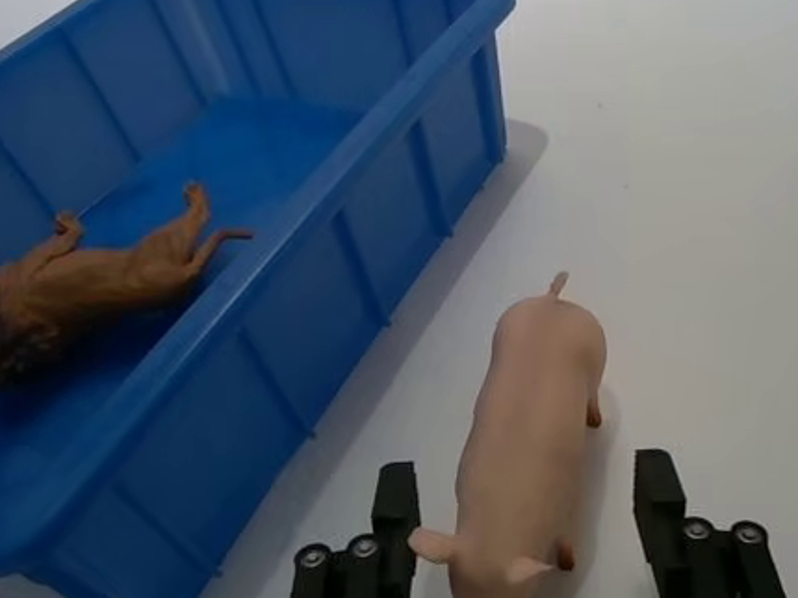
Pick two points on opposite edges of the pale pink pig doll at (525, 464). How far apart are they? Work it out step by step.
Physical span ≈ 3.2 cm
Opposite edges: (466, 440), (585, 488)
Span in pixels = √((585 - 466)² + (488 - 440)²) = 128 px
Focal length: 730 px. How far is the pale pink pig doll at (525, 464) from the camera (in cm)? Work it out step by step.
Distance from the camera = focal length × physical span / span in pixels = 730 × 3.2 / 128 = 18.2 cm
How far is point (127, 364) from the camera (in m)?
0.256
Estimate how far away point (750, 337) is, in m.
0.240
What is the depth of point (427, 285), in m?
0.269
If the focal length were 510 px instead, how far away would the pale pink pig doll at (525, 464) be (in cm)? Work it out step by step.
Distance from the camera = focal length × physical span / span in pixels = 510 × 3.2 / 128 = 12.8 cm
